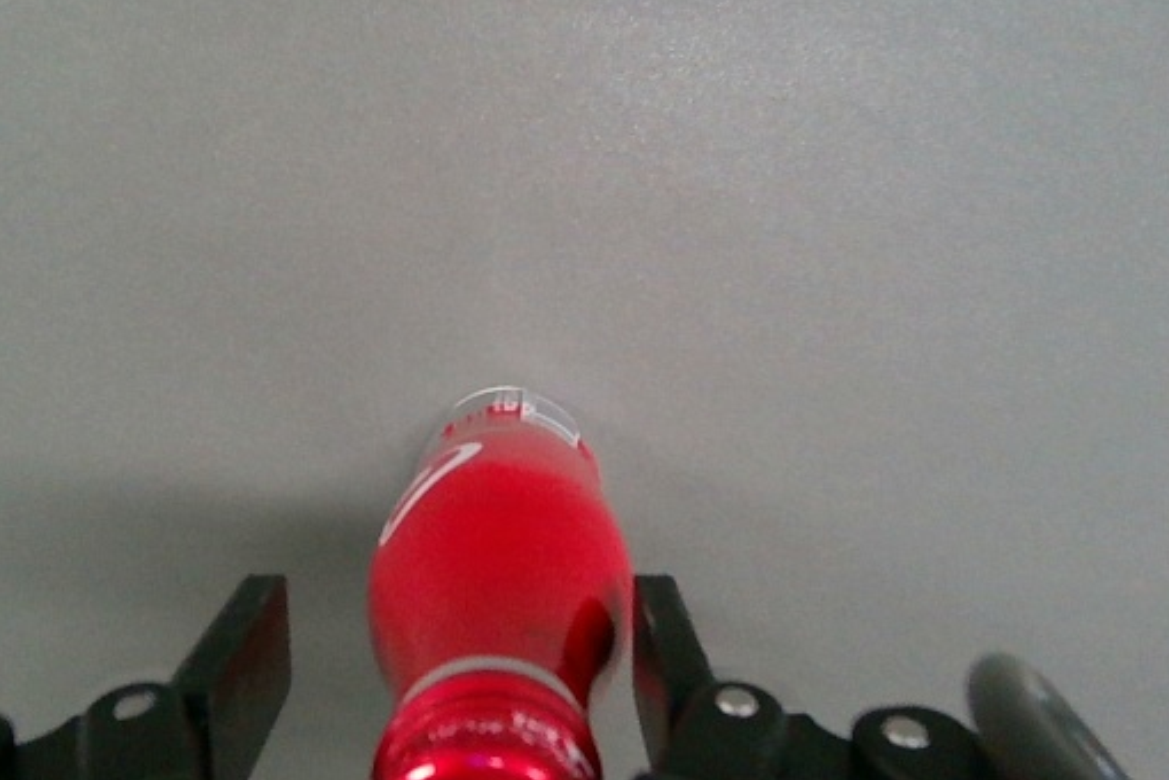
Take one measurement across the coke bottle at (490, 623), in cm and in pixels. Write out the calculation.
True size ≈ 4.0 cm
Edge pixels: (371, 621), (628, 627)
Size in the image = √((628 - 371)² + (627 - 621)²) = 257 px
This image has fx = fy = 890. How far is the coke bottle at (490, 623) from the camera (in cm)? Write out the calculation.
Depth = focal length × true size / size in the image = 890 × 4.0 / 257 = 13.9 cm
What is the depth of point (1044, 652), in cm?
27.9
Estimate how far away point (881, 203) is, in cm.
27.2
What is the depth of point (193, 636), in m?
0.275
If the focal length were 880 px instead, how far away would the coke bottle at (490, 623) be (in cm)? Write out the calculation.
Depth = focal length × true size / size in the image = 880 × 4.0 / 257 = 13.7 cm
